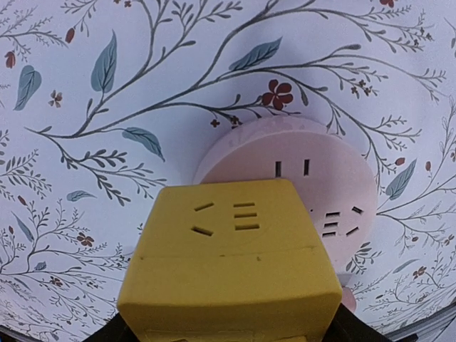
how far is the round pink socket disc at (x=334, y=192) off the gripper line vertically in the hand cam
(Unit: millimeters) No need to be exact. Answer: Up: 33 mm.
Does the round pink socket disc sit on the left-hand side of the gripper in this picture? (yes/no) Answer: No.
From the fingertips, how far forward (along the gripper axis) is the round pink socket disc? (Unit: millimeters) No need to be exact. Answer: 30 mm.
